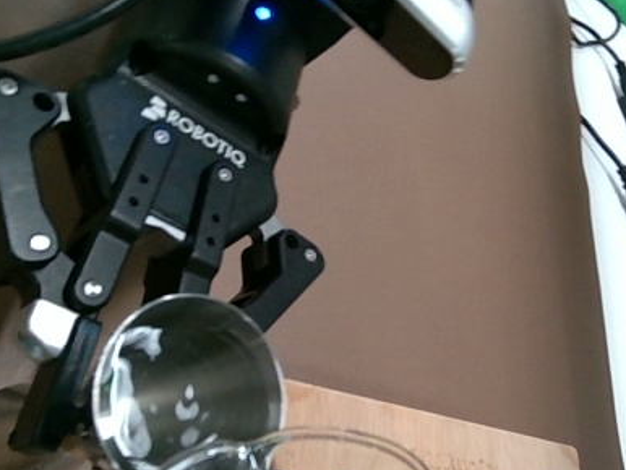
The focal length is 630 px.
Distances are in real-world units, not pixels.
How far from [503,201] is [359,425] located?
26.2 cm

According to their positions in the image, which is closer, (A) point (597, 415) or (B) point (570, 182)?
(A) point (597, 415)

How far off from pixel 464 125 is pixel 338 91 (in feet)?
0.432

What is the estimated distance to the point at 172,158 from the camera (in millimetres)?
193

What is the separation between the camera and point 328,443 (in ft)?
0.475

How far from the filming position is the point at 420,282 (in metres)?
0.406

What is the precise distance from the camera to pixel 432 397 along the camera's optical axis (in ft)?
1.216

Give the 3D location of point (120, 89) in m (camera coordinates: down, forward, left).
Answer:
(-0.043, 0.191, 0.056)

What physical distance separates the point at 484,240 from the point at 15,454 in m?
0.365

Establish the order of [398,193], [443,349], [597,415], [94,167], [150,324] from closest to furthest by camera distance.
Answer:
1. [150,324]
2. [94,167]
3. [443,349]
4. [398,193]
5. [597,415]

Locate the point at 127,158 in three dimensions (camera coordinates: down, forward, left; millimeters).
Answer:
(-22, 185, 53)

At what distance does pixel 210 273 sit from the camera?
0.617 feet

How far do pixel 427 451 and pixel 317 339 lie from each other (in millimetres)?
85

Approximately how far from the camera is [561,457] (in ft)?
1.300

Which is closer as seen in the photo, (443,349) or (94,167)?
(94,167)

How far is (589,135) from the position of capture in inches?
25.68

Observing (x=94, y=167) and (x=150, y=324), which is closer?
(x=150, y=324)

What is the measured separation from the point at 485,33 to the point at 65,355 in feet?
1.745

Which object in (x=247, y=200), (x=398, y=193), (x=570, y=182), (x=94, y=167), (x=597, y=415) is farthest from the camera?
(x=570, y=182)

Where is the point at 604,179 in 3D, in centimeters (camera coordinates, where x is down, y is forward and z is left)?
(-5.9, 63.7, -30.5)

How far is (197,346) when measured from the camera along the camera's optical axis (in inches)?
6.57

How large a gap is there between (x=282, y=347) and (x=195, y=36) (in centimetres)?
17.7

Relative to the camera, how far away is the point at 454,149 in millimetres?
486
